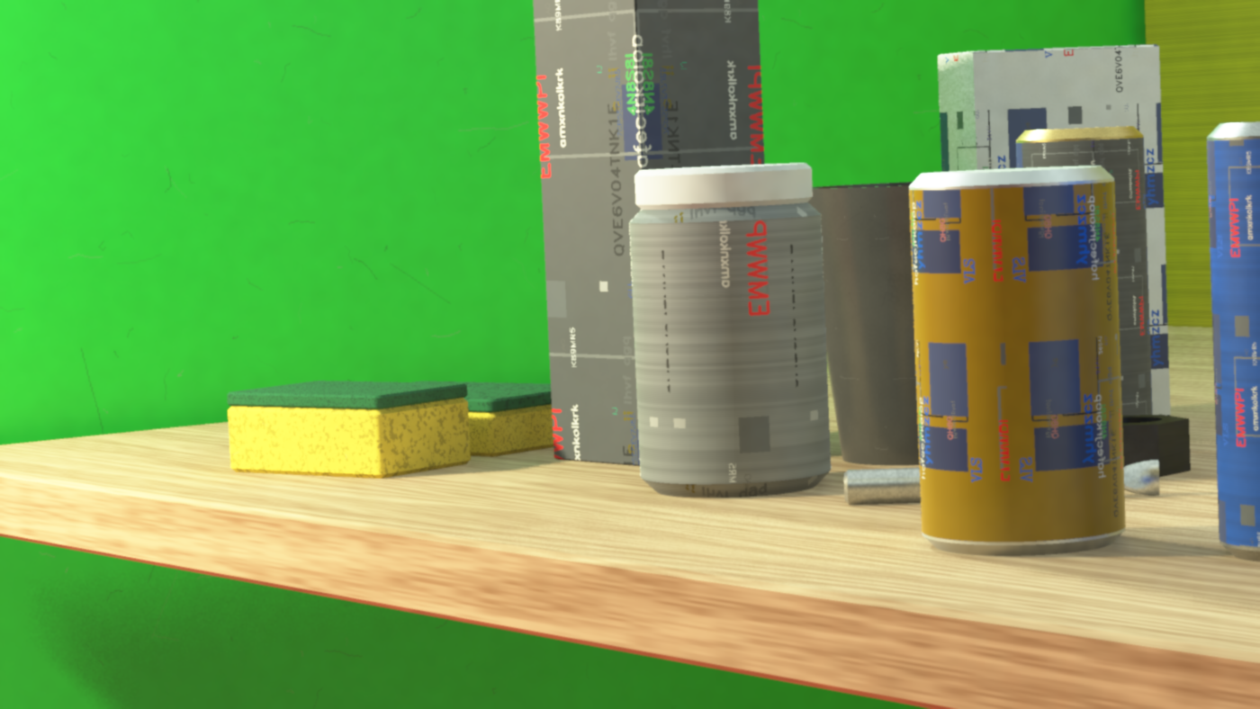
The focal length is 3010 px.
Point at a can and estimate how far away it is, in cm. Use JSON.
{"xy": [1018, 360], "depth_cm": 94.8}
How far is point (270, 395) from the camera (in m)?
1.301
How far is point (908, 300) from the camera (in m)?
1.216
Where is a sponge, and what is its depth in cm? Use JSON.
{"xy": [349, 428], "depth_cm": 127.3}
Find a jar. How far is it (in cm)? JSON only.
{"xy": [729, 331], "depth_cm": 113.5}
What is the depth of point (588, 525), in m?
1.083
